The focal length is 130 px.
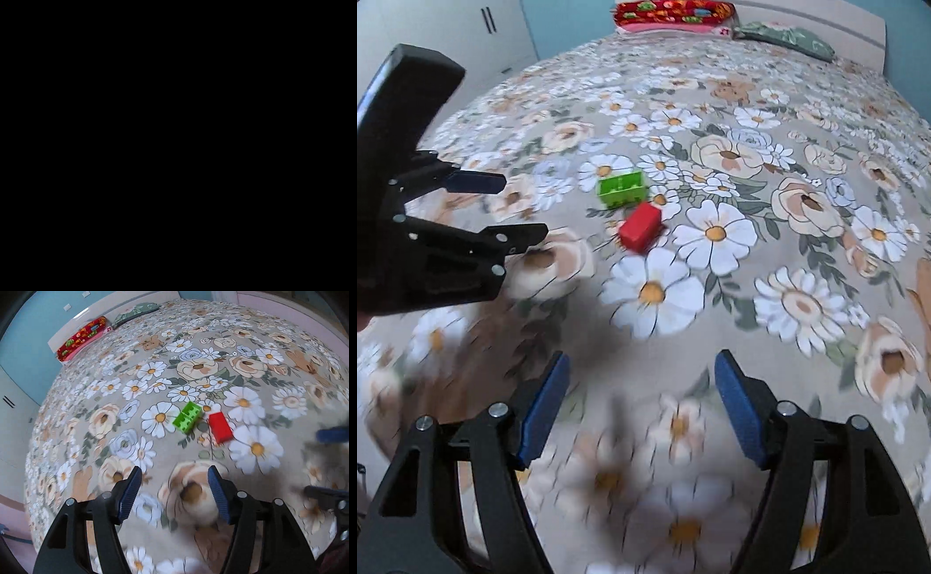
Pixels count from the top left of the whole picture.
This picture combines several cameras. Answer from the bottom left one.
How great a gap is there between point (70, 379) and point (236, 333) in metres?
0.917

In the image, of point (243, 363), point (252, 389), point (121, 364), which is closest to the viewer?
point (252, 389)

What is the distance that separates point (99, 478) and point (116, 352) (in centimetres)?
55.8

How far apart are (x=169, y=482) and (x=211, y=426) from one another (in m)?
0.094

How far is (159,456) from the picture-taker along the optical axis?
18.7 cm

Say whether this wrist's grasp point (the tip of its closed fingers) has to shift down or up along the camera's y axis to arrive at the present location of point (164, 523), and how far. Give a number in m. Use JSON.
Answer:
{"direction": "down", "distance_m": 0.076}

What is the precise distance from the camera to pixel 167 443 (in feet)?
0.633

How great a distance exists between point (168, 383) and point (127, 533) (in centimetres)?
27.1

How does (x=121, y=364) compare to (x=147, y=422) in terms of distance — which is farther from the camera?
(x=121, y=364)

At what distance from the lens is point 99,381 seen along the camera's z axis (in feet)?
1.195

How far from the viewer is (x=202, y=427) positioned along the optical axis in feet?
0.628

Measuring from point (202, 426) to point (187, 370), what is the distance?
0.143 metres

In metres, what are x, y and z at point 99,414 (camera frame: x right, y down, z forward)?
(-0.178, -0.050, 0.272)

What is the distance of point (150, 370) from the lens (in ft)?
0.960

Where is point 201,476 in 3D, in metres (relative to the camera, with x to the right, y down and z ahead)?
(0.032, 0.051, 0.160)

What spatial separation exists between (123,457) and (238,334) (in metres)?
0.458

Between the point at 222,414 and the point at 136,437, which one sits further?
the point at 136,437

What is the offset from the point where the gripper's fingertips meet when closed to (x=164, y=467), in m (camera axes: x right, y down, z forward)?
(-0.016, 0.008, 0.047)

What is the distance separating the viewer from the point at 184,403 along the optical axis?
0.215 meters

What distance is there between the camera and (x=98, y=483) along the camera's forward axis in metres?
0.193

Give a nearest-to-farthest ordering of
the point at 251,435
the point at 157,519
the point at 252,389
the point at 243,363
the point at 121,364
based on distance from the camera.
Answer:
the point at 157,519 → the point at 251,435 → the point at 252,389 → the point at 243,363 → the point at 121,364

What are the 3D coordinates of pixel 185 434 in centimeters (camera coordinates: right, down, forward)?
(1.3, -0.2, 19.3)

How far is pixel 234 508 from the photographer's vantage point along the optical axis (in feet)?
0.214

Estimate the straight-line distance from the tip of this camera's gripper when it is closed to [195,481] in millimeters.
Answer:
44

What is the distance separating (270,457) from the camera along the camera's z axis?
14.4 centimetres

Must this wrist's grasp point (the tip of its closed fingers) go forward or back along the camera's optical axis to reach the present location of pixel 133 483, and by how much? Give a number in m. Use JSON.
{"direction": "back", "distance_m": 0.035}

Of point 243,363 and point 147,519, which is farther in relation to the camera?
point 243,363
